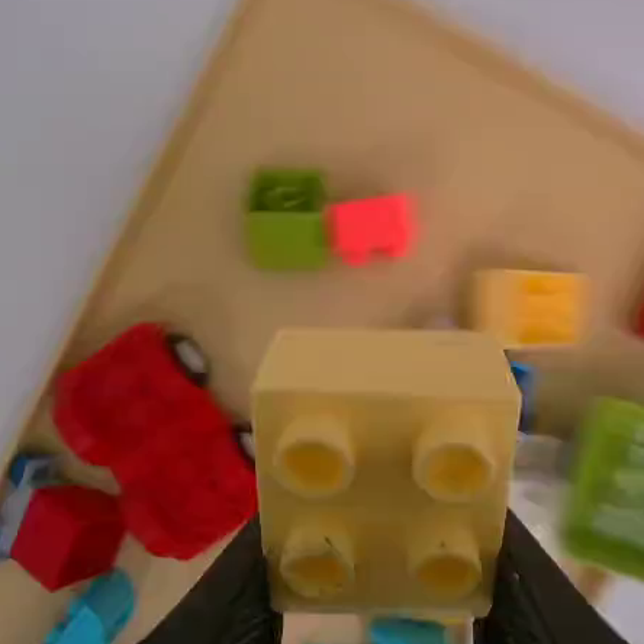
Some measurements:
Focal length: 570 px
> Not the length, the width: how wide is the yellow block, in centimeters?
3.1 centimeters
